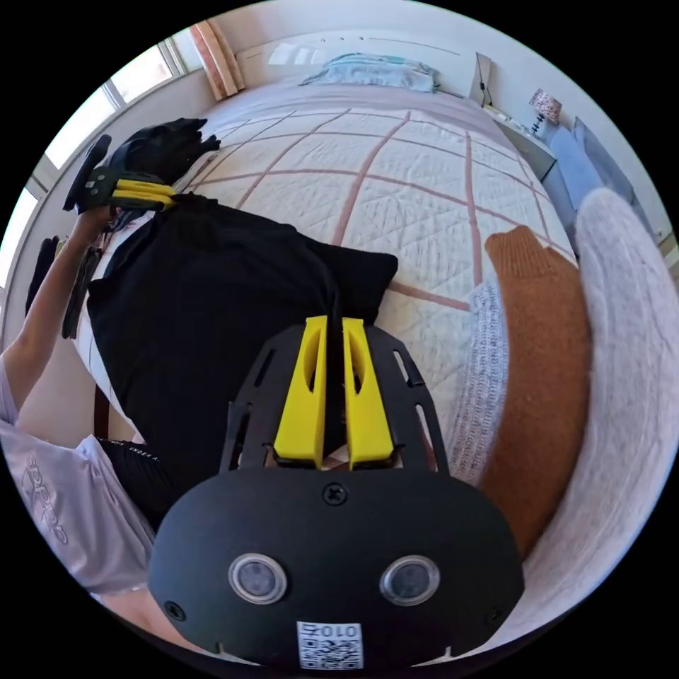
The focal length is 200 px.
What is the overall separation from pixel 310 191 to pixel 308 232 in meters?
0.095

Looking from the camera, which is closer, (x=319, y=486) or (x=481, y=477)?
(x=319, y=486)

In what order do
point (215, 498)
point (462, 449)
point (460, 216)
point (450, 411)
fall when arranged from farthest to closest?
point (460, 216)
point (450, 411)
point (462, 449)
point (215, 498)

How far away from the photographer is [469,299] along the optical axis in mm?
206

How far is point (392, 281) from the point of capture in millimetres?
218

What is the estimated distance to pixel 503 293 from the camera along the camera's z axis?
12.4 cm

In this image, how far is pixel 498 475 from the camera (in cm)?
8.9

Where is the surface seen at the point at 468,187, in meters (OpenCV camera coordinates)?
(0.233, -0.289, 0.244)

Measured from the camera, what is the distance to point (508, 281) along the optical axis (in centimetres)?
12.1

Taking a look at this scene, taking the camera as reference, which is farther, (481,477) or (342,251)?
(342,251)

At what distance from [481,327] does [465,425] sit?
0.088m

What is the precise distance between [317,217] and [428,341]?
0.221 m

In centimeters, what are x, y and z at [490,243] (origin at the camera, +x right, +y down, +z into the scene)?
(15.1, -10.4, 15.0)

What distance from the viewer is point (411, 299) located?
0.212 metres

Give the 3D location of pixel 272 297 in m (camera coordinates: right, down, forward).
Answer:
(-0.074, -0.054, 0.204)

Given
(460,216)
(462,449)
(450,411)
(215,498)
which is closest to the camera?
(215,498)

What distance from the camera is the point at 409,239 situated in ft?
0.747

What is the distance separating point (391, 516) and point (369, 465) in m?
0.021

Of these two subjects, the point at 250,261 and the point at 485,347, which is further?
the point at 250,261

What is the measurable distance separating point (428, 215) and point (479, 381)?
0.239 metres

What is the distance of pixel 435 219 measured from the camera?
232 millimetres

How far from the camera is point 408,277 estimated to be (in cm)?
21.8

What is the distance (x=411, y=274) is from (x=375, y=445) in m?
0.209
